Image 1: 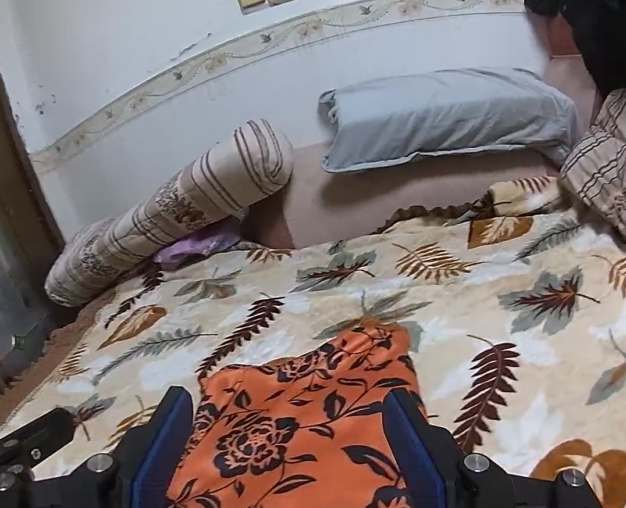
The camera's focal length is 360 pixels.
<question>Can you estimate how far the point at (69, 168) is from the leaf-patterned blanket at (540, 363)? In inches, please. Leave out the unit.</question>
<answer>60.3</answer>
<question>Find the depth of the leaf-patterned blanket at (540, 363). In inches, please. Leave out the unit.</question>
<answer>13.1</answer>
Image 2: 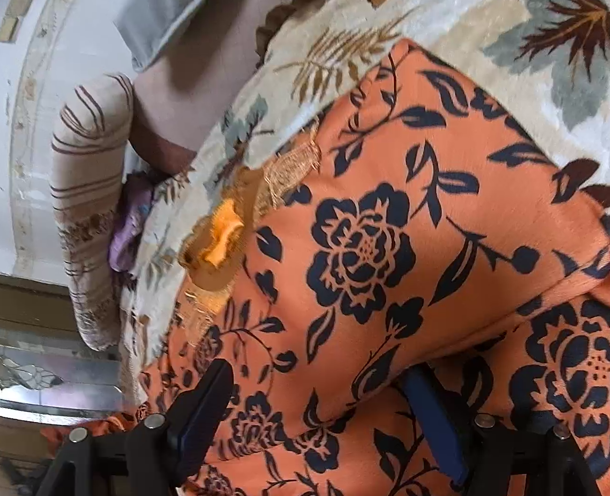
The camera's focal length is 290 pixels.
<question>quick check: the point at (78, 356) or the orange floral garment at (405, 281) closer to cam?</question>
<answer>orange floral garment at (405, 281)</answer>
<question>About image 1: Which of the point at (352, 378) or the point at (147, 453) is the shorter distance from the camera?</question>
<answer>point at (147, 453)</answer>
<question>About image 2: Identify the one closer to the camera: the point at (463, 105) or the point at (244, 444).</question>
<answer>point at (463, 105)</answer>
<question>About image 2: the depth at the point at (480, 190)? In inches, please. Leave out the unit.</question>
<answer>4.4</answer>
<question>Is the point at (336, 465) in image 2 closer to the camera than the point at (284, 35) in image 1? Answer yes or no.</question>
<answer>yes</answer>
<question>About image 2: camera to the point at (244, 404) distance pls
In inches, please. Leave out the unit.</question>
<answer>8.0</answer>
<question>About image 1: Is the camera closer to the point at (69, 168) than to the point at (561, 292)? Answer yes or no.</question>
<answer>no</answer>
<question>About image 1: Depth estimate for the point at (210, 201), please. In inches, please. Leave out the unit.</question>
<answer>28.3</answer>
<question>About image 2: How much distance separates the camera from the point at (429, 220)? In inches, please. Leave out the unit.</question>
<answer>5.1</answer>
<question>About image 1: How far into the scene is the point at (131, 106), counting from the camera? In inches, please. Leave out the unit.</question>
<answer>40.8</answer>
